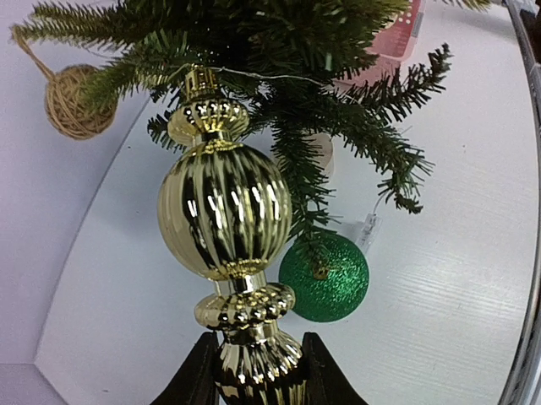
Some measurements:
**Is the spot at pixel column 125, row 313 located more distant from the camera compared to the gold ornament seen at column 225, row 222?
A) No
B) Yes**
B

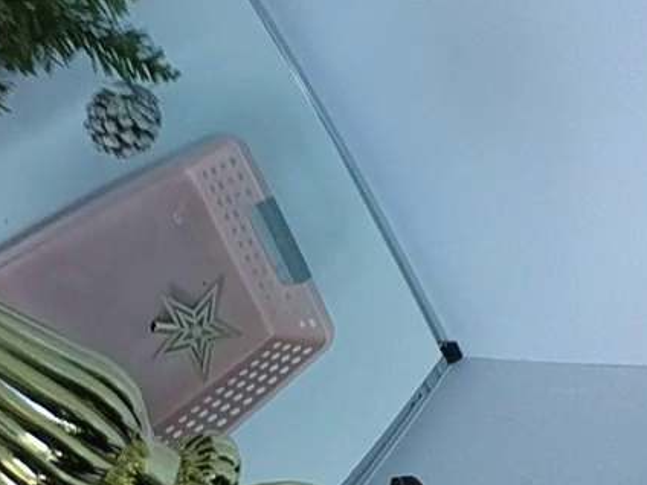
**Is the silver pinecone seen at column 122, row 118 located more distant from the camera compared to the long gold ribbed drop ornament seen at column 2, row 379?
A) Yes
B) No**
A

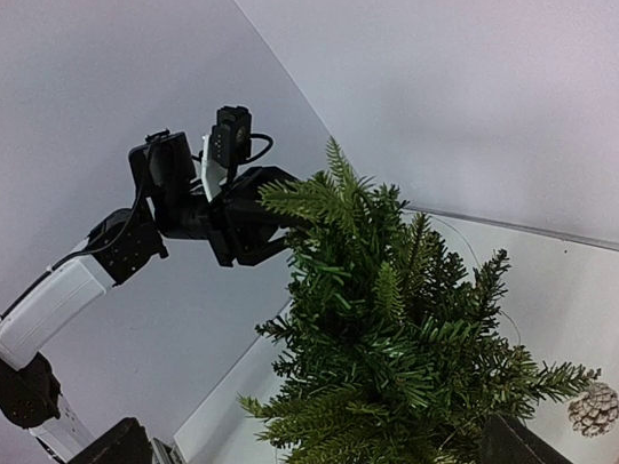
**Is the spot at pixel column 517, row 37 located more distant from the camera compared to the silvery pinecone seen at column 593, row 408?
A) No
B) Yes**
B

